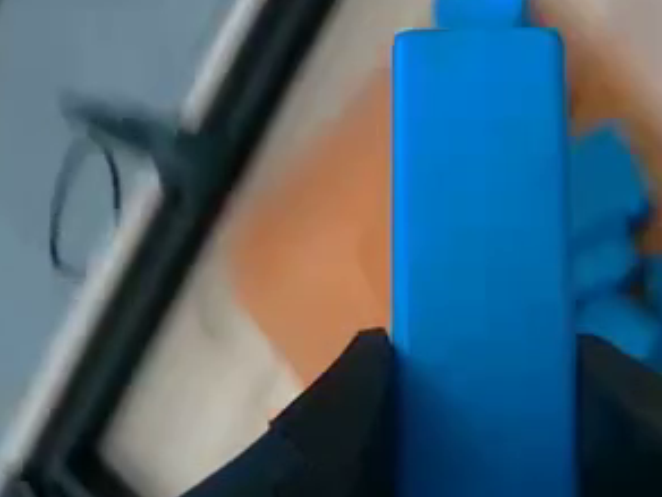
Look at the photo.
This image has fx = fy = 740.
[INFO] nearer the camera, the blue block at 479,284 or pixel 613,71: blue block at 479,284
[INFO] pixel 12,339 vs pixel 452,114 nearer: pixel 452,114
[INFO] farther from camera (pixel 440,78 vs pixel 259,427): pixel 259,427
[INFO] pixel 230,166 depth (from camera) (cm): 30.9
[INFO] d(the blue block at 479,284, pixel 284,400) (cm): 21.7
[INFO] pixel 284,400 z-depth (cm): 29.9
